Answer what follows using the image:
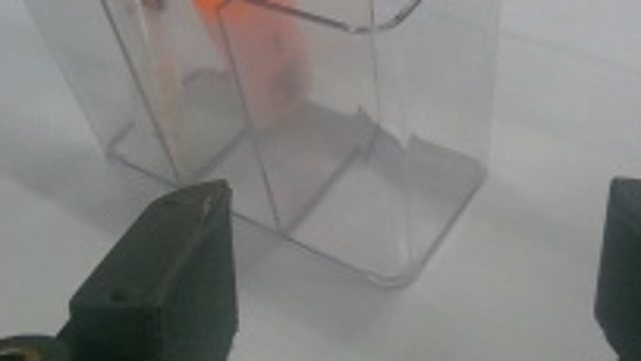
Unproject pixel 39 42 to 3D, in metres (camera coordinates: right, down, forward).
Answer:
(-0.121, -0.059, 0.310)

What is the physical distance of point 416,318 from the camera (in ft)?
0.61

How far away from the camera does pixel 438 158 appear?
17.6cm

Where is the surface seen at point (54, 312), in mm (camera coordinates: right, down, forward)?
(-78, 39, 206)

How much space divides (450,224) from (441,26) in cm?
7.5

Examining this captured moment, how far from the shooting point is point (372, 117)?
0.491 feet

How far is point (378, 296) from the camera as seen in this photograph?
19.4 cm

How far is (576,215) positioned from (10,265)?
178mm

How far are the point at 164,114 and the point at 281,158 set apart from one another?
1.68 inches

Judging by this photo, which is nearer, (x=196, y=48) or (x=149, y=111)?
(x=196, y=48)

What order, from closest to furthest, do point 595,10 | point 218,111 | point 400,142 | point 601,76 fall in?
point 400,142
point 218,111
point 601,76
point 595,10

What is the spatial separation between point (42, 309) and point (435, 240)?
0.12 m

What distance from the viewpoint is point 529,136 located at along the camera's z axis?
23.2 cm

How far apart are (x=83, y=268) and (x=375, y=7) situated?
120 mm

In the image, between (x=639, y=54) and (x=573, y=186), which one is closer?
(x=573, y=186)

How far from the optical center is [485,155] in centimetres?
21.1

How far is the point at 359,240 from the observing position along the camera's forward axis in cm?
18.9

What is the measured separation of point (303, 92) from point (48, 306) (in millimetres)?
110

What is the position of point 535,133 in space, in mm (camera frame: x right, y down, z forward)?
(75, -16, 233)

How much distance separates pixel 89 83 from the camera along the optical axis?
21.9 centimetres

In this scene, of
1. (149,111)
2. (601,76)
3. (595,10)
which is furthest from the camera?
(595,10)

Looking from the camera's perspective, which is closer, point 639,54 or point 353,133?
point 353,133

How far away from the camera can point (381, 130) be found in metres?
0.15
